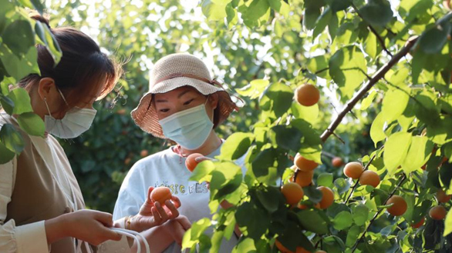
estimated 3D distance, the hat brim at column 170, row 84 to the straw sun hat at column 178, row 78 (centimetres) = 3
